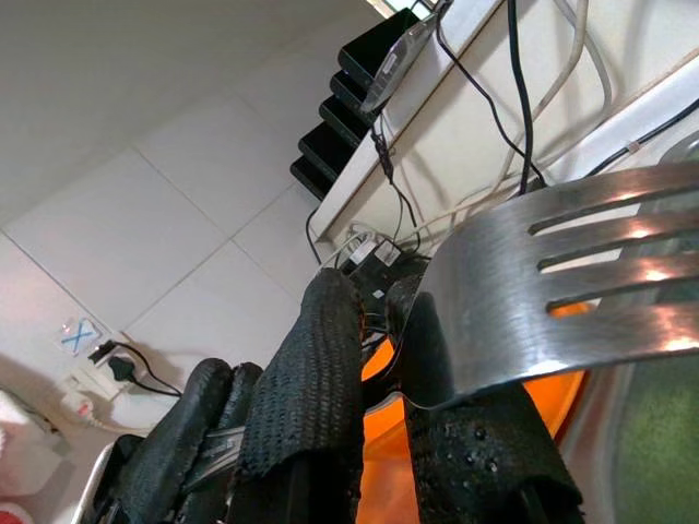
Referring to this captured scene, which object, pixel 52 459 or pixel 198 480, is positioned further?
pixel 52 459

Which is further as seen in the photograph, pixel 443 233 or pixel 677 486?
pixel 443 233

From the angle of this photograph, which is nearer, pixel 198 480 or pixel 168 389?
pixel 198 480

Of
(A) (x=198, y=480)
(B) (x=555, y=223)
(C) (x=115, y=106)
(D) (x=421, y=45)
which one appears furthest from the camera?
(C) (x=115, y=106)

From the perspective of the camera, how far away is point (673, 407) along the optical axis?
0.233 metres

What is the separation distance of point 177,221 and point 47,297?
0.269 metres

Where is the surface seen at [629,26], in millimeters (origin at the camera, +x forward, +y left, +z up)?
(398, -256, 210)

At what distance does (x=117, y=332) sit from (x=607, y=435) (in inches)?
31.83

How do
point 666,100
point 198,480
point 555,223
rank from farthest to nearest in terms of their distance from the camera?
point 666,100 > point 198,480 > point 555,223

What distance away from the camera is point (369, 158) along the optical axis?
2.309 ft

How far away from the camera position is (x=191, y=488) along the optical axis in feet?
0.503

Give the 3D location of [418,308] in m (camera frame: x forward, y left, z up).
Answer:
(0.076, -0.012, -0.009)

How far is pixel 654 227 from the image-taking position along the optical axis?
0.231 feet

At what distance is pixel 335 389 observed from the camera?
0.061 metres

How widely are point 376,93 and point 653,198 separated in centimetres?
50.0

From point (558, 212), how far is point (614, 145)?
46.6 centimetres

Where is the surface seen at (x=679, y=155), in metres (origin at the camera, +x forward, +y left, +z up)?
(0.346, -0.263, 0.079)

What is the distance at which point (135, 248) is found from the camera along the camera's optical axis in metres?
0.861

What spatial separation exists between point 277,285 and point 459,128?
0.512 meters

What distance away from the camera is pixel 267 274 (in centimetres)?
92.5

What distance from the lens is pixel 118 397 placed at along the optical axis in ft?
2.492

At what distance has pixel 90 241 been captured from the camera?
0.840 m

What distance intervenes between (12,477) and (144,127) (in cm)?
68.3
